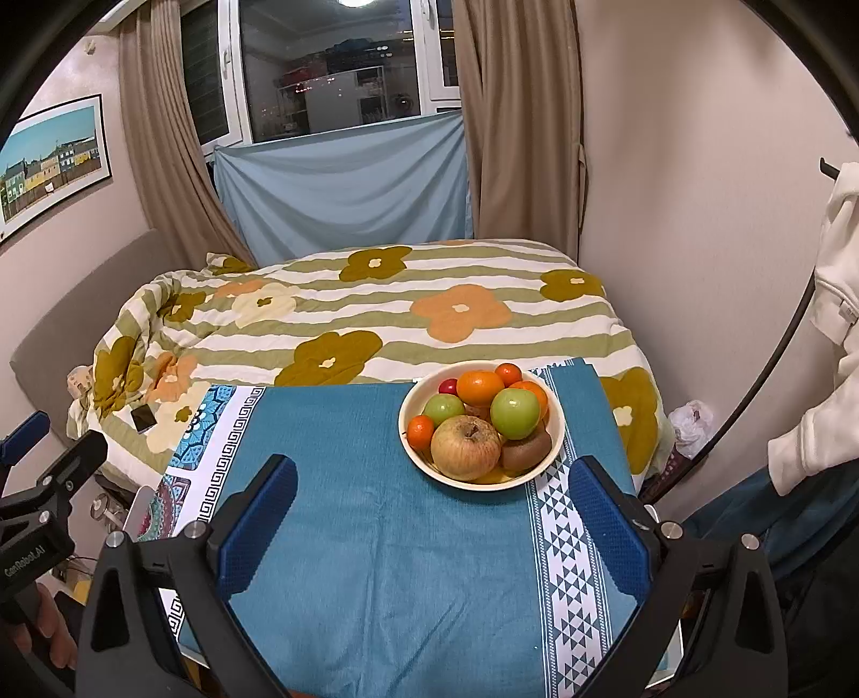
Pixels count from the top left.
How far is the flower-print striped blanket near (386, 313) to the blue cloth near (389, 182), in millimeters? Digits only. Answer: 867
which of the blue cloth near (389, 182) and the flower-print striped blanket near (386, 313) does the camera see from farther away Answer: blue cloth
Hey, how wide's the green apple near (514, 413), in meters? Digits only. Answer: 0.053
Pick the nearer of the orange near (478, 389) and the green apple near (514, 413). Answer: green apple
